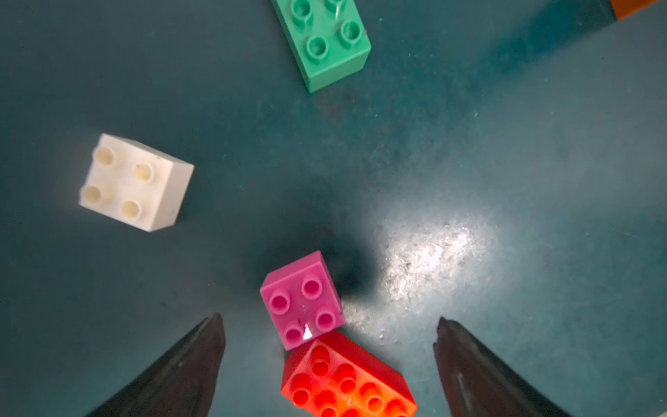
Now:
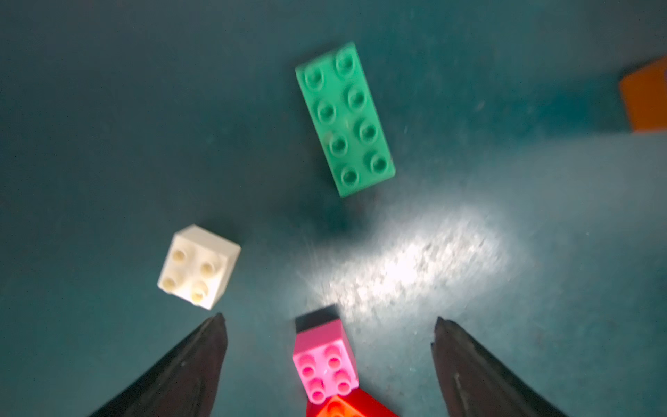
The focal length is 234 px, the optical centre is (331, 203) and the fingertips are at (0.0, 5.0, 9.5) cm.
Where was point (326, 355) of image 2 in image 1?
[303, 281]
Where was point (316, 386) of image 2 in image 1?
[292, 324]
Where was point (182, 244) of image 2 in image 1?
[111, 143]
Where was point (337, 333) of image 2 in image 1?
[316, 259]
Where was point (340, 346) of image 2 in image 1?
[320, 269]
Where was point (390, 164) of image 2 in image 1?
[364, 34]
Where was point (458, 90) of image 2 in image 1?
out of view
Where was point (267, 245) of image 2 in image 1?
[227, 163]
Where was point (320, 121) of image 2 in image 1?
out of view
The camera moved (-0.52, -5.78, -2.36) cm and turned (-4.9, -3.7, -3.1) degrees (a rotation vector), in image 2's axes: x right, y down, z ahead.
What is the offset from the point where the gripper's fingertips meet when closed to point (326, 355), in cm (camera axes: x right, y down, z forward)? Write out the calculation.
Match in image 1: (303, 281)
Lens distortion: small
Corrected for the turn = (303, 281) rotated by (4.9, 3.7, 3.1) degrees = (315, 258)
Parallax in y = 258 − 355 = -97 px
Pixels from centre = 258 − 203 = 55 px
Depth = (focal length × move down − pixels from centre × move ahead) / parallax = (234 × (-5.78) − 55 × (-2.36)) / (-97) = (-1352.52 − (-129.8)) / (-97) = -1222.72 / (-97) = 12.6 cm
Right of the camera ≈ -0.2 cm
Down from the camera ≈ 7.7 cm
Offset = (right, down, depth) − fingertips = (-0.2, 7.7, 12.6) − (0.0, 5.0, 9.5) = (-0.2, 2.7, 3.1) cm
Would closing now pinch that exact spot? no
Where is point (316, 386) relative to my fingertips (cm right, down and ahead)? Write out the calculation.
Match in image 1: (292, 324)
Lens distortion: small
Corrected for the turn = (292, 324) rotated by (4.9, 3.7, 3.1) degrees = (303, 297)
Parallax in y = 297 − 386 = -89 px
Pixels from centre = 297 − 203 = 94 px
Depth = (focal length × move down − pixels from centre × move ahead) / parallax = (234 × (-5.78) − 94 × (-2.36)) / (-89) = (-1352.52 − (-221.84)) / (-89) = -1130.68 / (-89) = 12.7 cm
Right of the camera ≈ -0.8 cm
Down from the camera ≈ 9.4 cm
Offset = (right, down, depth) − fingertips = (-0.8, 9.4, 12.7) − (0.0, 5.0, 9.5) = (-0.8, 4.4, 3.2) cm
Would closing now pinch that exact spot? no
